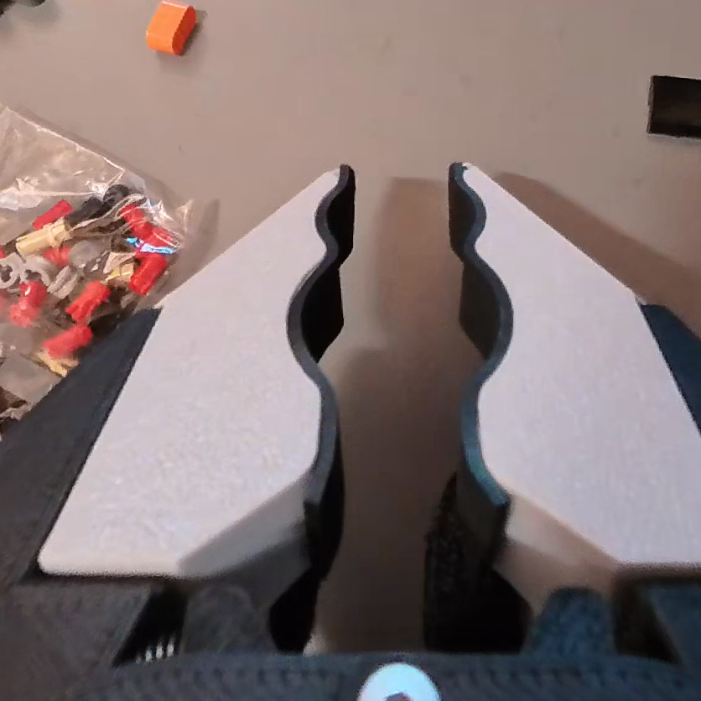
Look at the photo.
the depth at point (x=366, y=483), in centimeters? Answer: Approximately 16.0 centimeters.
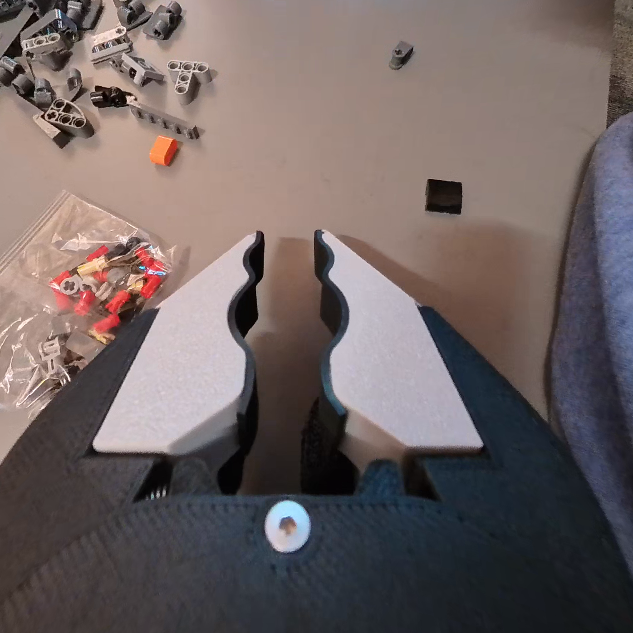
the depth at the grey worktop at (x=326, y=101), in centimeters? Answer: Approximately 18.9 centimeters.
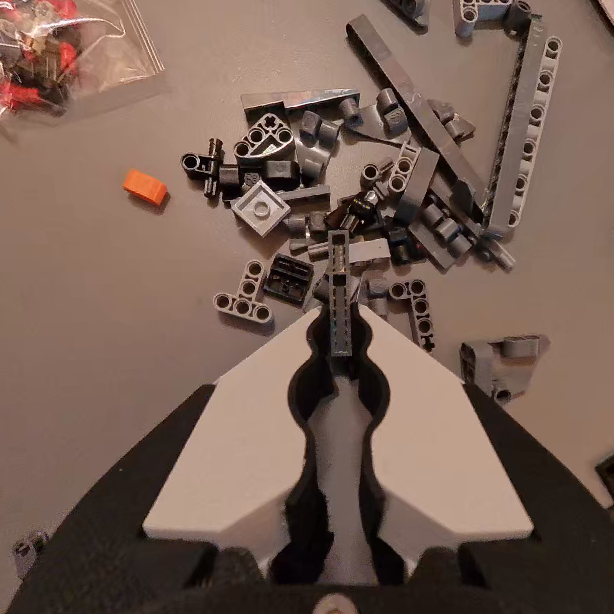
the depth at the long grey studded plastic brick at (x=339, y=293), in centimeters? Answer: Approximately 15.6 centimeters.
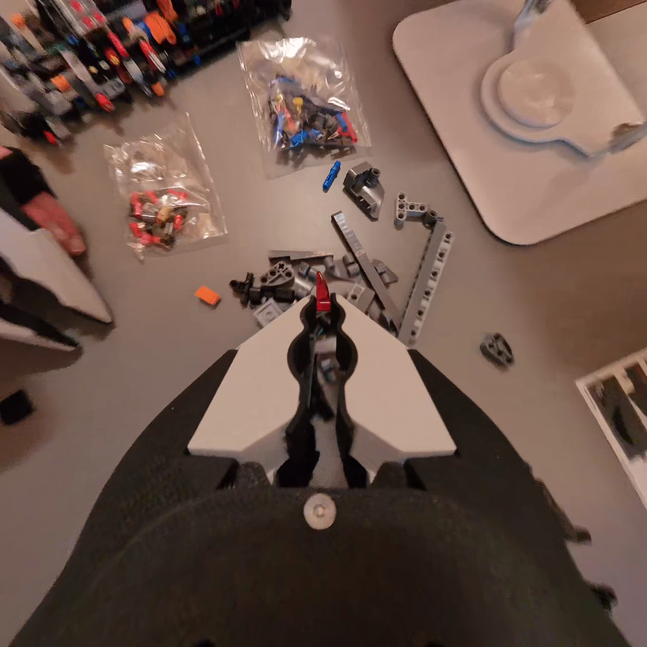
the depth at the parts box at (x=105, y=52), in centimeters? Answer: Approximately 19.8 centimeters.
